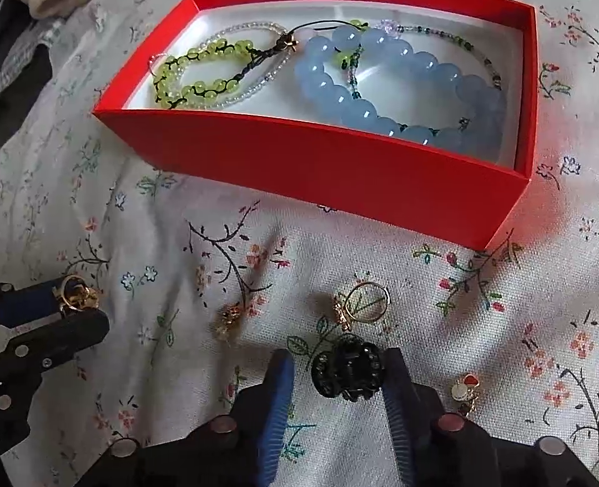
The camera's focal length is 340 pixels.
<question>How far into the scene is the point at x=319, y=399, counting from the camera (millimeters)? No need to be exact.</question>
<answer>About 121 mm.</answer>
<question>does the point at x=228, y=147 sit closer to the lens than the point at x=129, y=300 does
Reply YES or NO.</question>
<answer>YES</answer>
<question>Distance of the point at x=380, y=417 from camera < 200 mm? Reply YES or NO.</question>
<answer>YES</answer>
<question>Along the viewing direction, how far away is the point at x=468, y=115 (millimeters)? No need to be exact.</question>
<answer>Approximately 98 mm.</answer>
